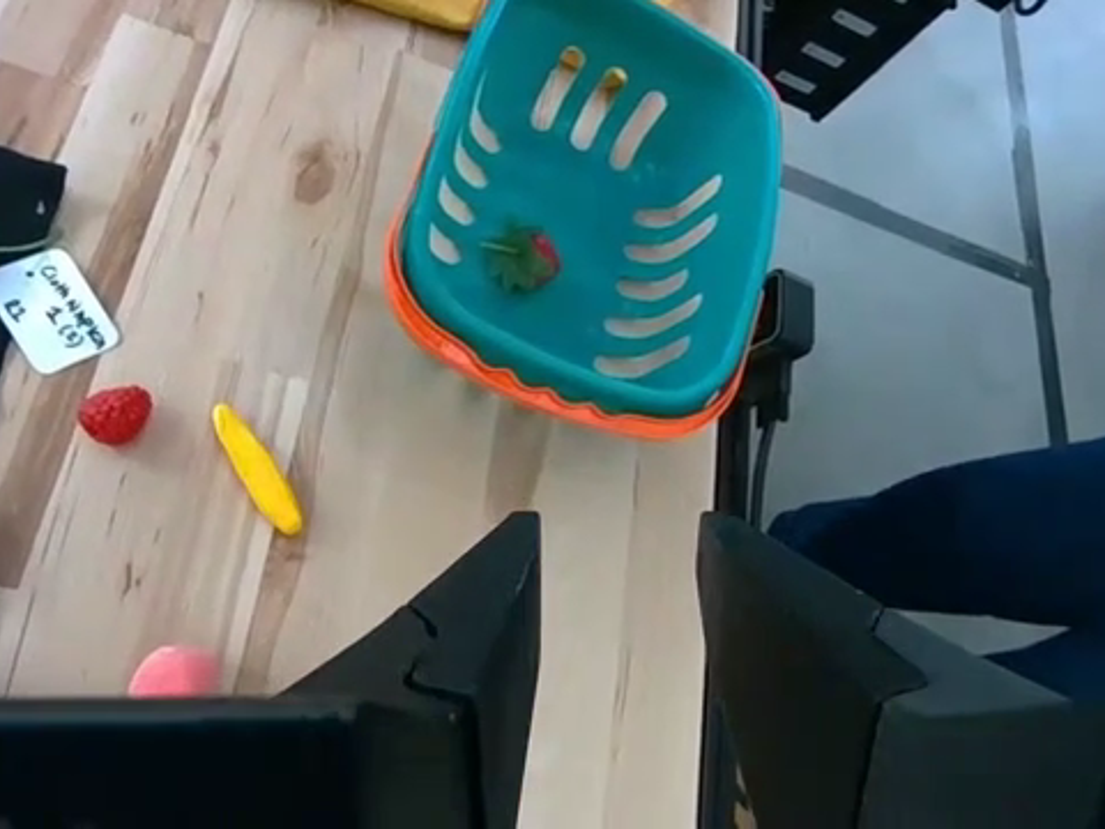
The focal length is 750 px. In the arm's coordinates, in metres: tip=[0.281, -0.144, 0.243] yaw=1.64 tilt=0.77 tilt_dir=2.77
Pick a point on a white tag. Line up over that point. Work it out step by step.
White tag: at (49, 305)
Going straight down, the gripper lands at: (369, 635)
Error right in the picture ≈ -0.150 m
Error up in the picture ≈ 0.135 m
Picture right, in the arm's axes = (cos(yaw), sin(yaw)) = (cos(1.64), sin(1.64)) = (-0.069, 0.998)
Picture up, in the arm's axes = (-sin(yaw), cos(yaw)) = (-0.998, -0.069)
Move = error right × picture right + error up × picture up = -0.150 × (-0.069, 0.998) + 0.135 × (-0.998, -0.069) = (-0.124, -0.159) m
Goal = tip + move = (0.281, -0.144) + (-0.124, -0.159) = (0.157, -0.303) m
Distance to move = √((-0.124)² + (-0.159)²) = 0.202 m
Lined up already (within 0.02 m)? 0.202 ≥ 0.02, so no
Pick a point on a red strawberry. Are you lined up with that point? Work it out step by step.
Red strawberry: at (113, 415)
Going straight down, the gripper lands at: (369, 635)
Error right in the picture ≈ -0.114 m
Error up in the picture ≈ 0.084 m
Picture right, in the arm's axes = (cos(yaw), sin(yaw)) = (cos(1.64), sin(1.64)) = (-0.069, 0.998)
Picture up, in the arm's axes = (-sin(yaw), cos(yaw)) = (-0.998, -0.069)
Move = error right × picture right + error up × picture up = -0.114 × (-0.069, 0.998) + 0.084 × (-0.998, -0.069) = (-0.076, -0.120) m
Goal = tip + move = (0.281, -0.144) + (-0.076, -0.120) = (0.205, -0.264) m
Distance to move = √((-0.076)² + (-0.120)²) = 0.142 m
Lined up (within 0.02 m)? 0.142 ≥ 0.02, so no
